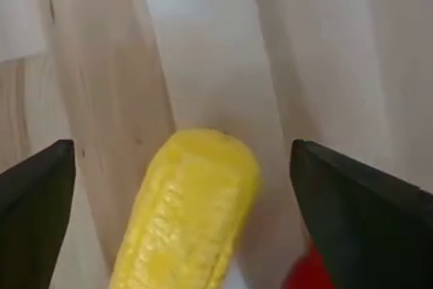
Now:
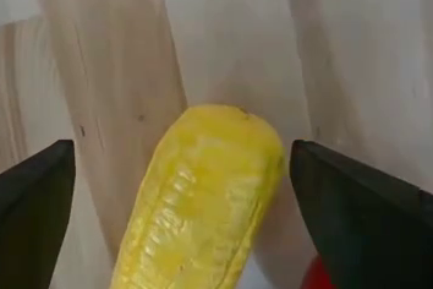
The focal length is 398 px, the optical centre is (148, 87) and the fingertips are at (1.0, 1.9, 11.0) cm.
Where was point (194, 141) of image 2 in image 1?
[181, 159]
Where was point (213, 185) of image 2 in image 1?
[198, 197]
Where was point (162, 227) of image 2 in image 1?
[154, 235]
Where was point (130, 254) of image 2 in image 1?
[126, 261]
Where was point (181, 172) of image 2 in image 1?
[171, 185]
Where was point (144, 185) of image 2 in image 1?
[139, 199]
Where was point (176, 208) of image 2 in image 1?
[167, 218]
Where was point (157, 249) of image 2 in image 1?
[150, 255]
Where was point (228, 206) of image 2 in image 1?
[211, 215]
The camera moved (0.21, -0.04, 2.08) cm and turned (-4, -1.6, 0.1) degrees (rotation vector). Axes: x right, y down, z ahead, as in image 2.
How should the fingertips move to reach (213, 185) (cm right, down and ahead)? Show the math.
Match in image 1: (198, 197)
Lens distortion: small
Without the rotation = (198, 197) rotated by (4, 1.6, -0.1) degrees = (209, 168)
Parallax in y = 168 − 185 = -17 px
Pixels from centre = 168 − 87 = 81 px
Depth = (focal length × move down − pixels from centre × move ahead) ÷ parallax = (398 × (-0.04) − 81 × 2.08) ÷ (-17) = (-15.92 − 168.48) ÷ (-17) = -184.4 ÷ (-17) = 10.8 cm
Right of the camera = (x − centre x) × depth ÷ focal length = (213 − 148) × 10.8 ÷ 398 = 1.8 cm
Down from the camera = (y − centre y) × depth ÷ focal length = (185 − 87) × 10.8 ÷ 398 = 2.7 cm
Offset = (right, down, depth) − fingertips = (1.8, 2.7, 10.8) − (1.0, 1.9, 11.0) = (0.8, 0.8, -0.2) cm
Between the fingers? yes
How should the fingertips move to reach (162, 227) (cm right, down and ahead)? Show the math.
Match in image 1: (154, 235)
Lens distortion: small
Without the rotation = (154, 235) rotated by (4, 1.6, -0.1) degrees = (165, 204)
Parallax in y = 204 − 227 = -23 px
Pixels from centre = 204 − 87 = 117 px
Depth = (focal length × move down − pixels from centre × move ahead) ÷ parallax = (398 × (-0.04) − 117 × 2.08) ÷ (-23) = (-15.92 − 243.36) ÷ (-23) = -259.28 ÷ (-23) = 11.3 cm
Right of the camera = (x − centre x) × depth ÷ focal length = (162 − 148) × 11.3 ÷ 398 = 0.4 cm
Down from the camera = (y − centre y) × depth ÷ focal length = (227 − 87) × 11.3 ÷ 398 = 4.0 cm
Offset = (right, down, depth) − fingertips = (0.4, 4.0, 11.3) − (1.0, 1.9, 11.0) = (-0.6, 2.1, 0.3) cm
Between the fingers? no
